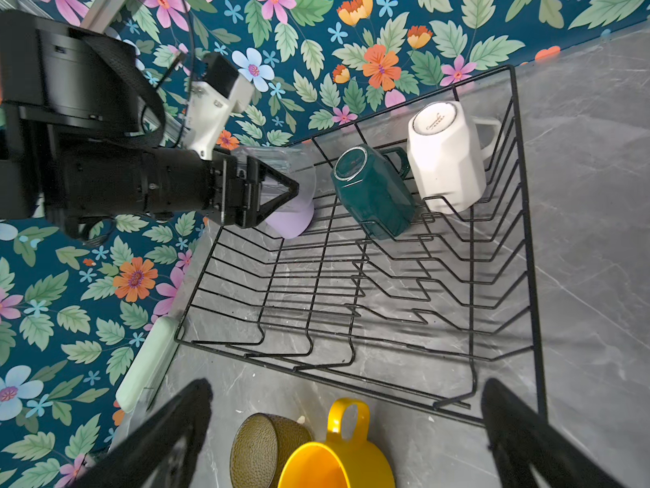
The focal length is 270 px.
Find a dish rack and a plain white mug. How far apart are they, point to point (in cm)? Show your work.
Dish rack: pixel (398, 319), depth ≈ 33.1 cm
Plain white mug: pixel (447, 155), depth ≈ 28.6 cm
Offset in the image plane ≈ 17.8 cm
Depth offset = 33.1 - 28.6 = 4.5 cm
Total distance = √(offset in the image plane² + depth offset²) = √(17.8² + 4.5²) = 18.4 cm
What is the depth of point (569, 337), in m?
0.263
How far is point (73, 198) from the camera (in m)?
0.197
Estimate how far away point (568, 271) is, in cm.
28.7
